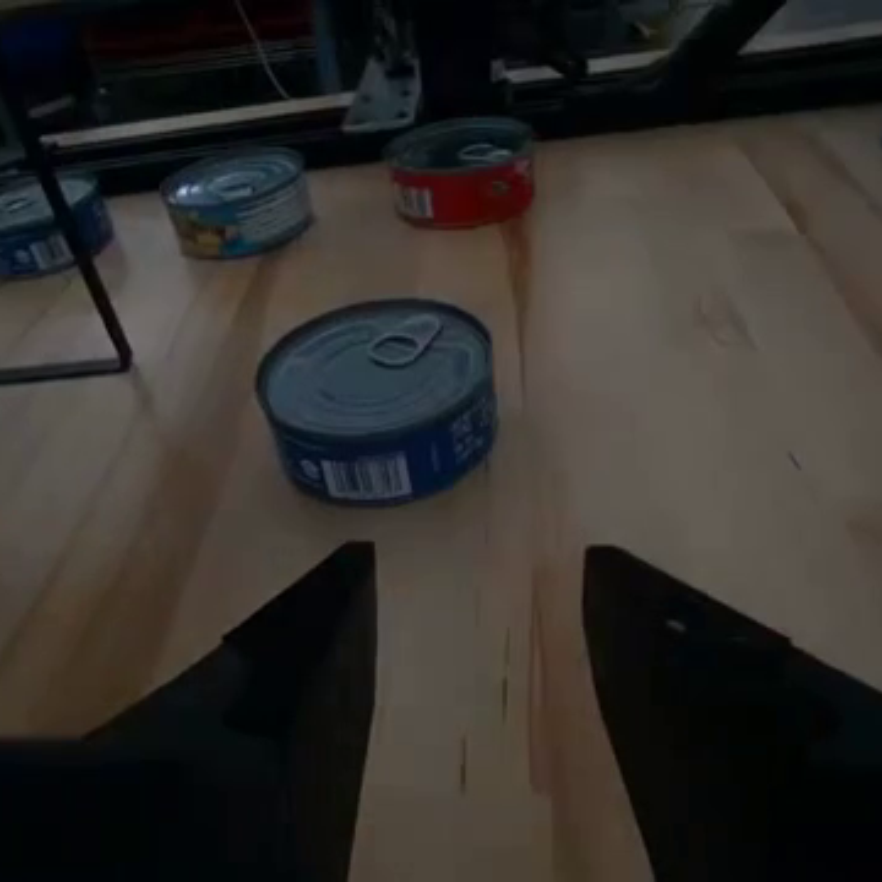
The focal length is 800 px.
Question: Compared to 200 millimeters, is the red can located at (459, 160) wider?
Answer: no

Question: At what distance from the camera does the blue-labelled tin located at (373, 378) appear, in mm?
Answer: 275 millimeters

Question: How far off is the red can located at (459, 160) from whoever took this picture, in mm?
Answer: 427 millimeters

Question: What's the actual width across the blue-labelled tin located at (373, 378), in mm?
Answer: 74 millimeters

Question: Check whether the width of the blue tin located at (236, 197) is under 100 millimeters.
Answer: yes

